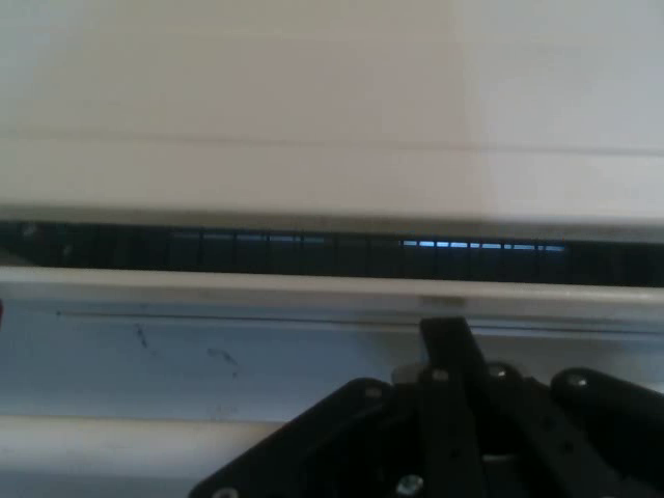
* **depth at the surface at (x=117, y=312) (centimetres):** 44.5
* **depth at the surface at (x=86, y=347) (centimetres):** 43.9
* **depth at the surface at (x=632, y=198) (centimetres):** 17.6
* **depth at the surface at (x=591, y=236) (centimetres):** 18.0
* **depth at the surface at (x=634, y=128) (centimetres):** 18.1
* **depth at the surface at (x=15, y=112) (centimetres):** 17.8
